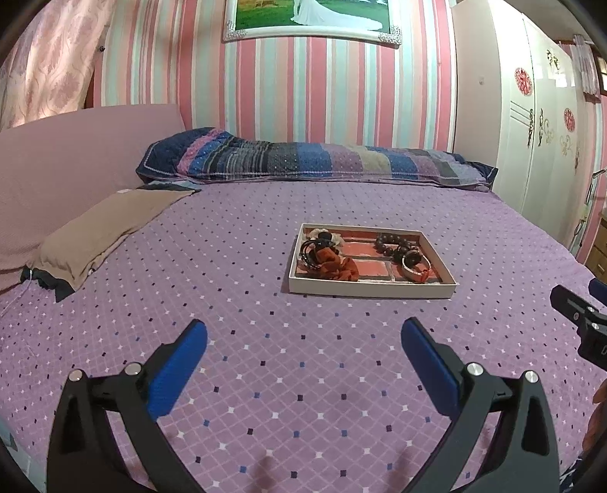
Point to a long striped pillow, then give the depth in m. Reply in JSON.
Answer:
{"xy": [314, 159], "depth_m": 1.176}

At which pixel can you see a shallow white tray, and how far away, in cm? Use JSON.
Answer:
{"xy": [370, 292], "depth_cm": 41.7}

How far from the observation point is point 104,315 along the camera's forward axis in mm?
329

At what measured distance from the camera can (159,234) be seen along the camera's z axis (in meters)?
0.639

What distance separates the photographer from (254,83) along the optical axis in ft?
4.837

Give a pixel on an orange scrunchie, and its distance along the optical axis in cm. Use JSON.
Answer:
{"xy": [337, 267], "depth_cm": 42.7}

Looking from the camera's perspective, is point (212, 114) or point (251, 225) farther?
point (212, 114)

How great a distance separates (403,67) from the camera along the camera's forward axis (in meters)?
1.356

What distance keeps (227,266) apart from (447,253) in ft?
1.856

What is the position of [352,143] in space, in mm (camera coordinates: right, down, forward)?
(385, -804, 1704)

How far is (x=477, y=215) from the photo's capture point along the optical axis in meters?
0.844

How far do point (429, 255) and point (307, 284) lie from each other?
333mm

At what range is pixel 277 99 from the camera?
154.3 centimetres

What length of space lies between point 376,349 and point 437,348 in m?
0.269

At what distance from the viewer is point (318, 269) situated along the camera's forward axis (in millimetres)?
495

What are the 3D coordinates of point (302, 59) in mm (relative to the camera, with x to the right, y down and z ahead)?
(-7, -1403, 1379)

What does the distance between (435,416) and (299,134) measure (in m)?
1.833

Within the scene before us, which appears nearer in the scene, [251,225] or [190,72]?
[251,225]

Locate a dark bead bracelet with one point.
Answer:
(389, 243)

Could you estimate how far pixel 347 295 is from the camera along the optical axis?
42.6 centimetres

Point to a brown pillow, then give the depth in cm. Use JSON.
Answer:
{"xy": [106, 232], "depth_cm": 58.3}

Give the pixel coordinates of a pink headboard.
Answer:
(71,151)

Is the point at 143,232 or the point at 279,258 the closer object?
the point at 279,258
